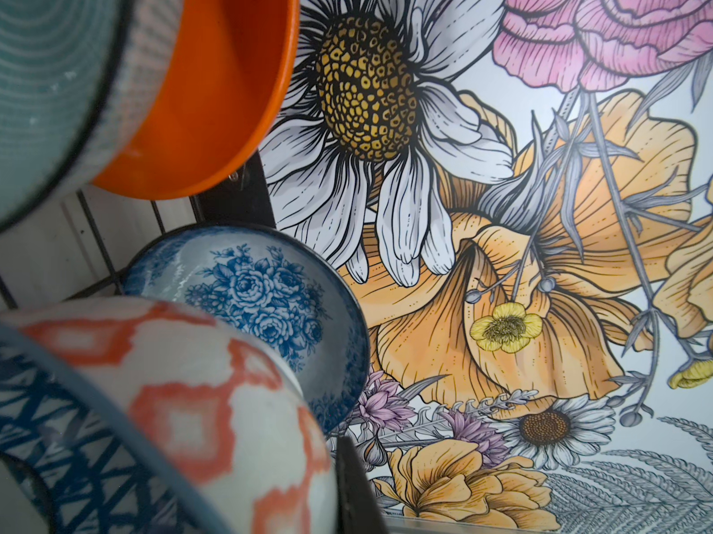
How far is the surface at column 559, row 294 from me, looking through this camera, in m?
In camera coordinates, the surface at column 559, row 294 has a depth of 0.313 metres.

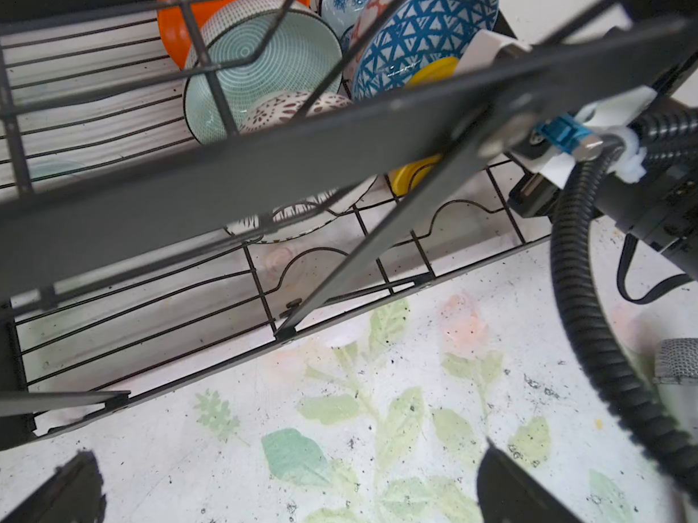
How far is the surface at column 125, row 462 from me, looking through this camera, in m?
In camera coordinates, the surface at column 125, row 462 has a depth of 0.226 metres.

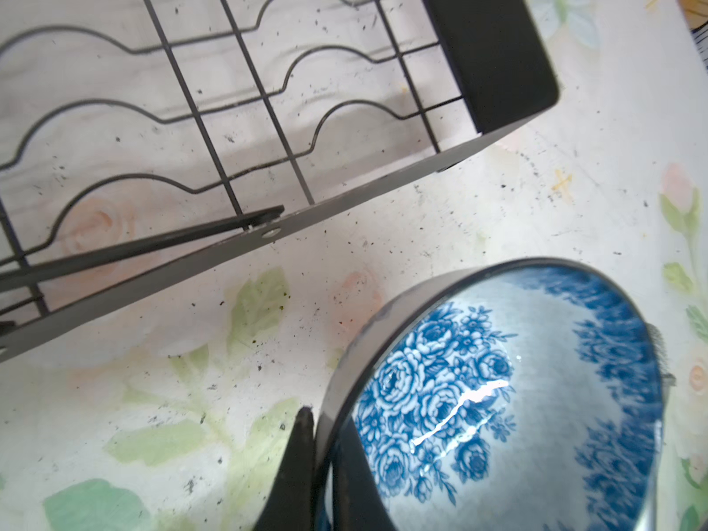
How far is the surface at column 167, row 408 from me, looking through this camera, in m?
In camera coordinates, the surface at column 167, row 408 has a depth of 0.148 metres.

